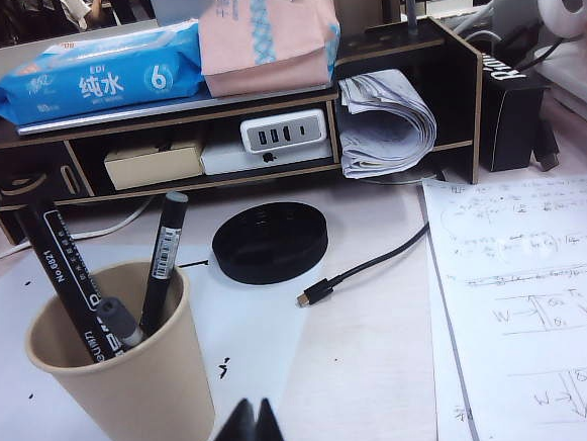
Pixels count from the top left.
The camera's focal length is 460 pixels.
Operator: The point at (458, 405) closer than the point at (559, 218)? Reply YES or NO.
Robot: YES
Operator: From this vantage point, how far off is the point at (158, 311)? Tell me briefly.
Robot: 238 mm, roughly.
Operator: Depth estimate for the point at (198, 268), please. Tell me briefly.
Robot: Depth: 396 mm.
Operator: Distance of the point at (548, 252) from the lens? Tell me briefly.
Robot: About 334 mm from the camera.
Operator: Please compute the straight-line distance between the point at (140, 189) and the point at (196, 315). Tell me briefly.
Robot: Around 168 mm.
Operator: Which one is closer to the lens, the point at (140, 189) or the point at (196, 315), in this image? Tell me briefly.
Robot: The point at (196, 315), I think.
Operator: In three-dimensional space, how far apart are the point at (559, 218) and the point at (458, 405)? Tell me briefly.
Robot: They're about 200 mm apart.
